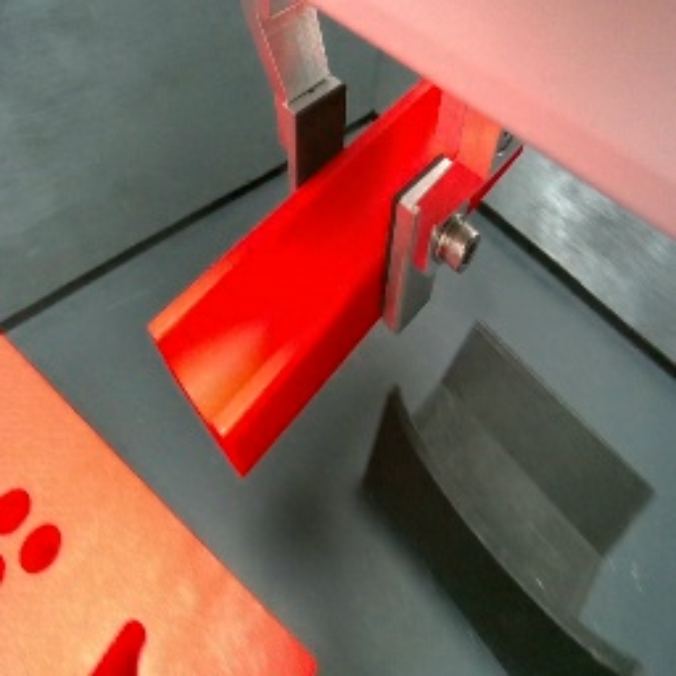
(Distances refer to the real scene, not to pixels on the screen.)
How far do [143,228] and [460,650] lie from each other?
0.295 metres

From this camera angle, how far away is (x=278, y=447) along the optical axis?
0.833 ft

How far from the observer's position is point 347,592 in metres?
0.219

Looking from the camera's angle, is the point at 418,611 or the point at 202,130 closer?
the point at 418,611

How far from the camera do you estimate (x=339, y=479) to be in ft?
0.816

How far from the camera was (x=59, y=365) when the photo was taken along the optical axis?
264 mm

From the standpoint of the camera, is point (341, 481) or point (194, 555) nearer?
point (194, 555)

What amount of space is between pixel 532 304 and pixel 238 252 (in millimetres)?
283

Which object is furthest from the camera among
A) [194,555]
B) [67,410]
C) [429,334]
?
[429,334]

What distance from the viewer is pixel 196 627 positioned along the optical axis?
6.32 inches

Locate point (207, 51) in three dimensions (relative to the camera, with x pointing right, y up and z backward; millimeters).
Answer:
(-98, 174, -328)

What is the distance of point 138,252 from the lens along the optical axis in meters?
0.315

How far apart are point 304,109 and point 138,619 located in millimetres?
154

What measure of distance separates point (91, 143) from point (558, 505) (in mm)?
355

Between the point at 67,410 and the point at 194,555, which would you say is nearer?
the point at 194,555

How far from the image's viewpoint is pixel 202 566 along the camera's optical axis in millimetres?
171

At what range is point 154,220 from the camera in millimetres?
315

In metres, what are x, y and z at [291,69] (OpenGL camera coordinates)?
(-0.012, 0.062, -0.125)

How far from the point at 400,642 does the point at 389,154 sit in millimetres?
179

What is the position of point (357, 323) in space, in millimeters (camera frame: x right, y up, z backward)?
(9, 4, -128)

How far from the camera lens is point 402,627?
0.214 metres

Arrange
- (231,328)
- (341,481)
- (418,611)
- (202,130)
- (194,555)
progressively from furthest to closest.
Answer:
(202,130), (341,481), (418,611), (194,555), (231,328)

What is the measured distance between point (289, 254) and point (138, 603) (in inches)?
4.81
